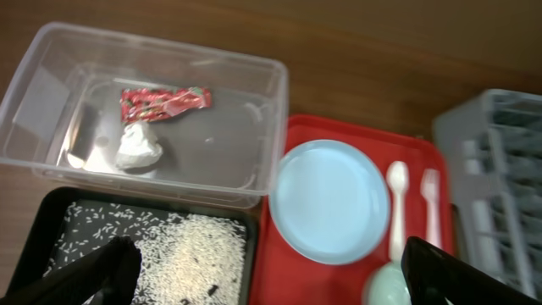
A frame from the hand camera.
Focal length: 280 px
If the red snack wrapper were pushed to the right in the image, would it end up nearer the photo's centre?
yes
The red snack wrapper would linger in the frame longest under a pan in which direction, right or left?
left
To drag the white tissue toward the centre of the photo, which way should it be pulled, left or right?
right
